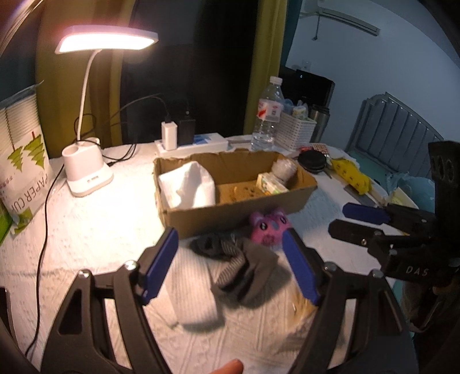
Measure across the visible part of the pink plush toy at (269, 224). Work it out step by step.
Real span ≈ 4.5 cm
Edges: (268, 214), (273, 244)
Span in the image = √((273 − 268)² + (244 − 214)²) = 30 px
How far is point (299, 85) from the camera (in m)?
1.612
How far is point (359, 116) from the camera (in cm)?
155.6
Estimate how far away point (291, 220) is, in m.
0.303
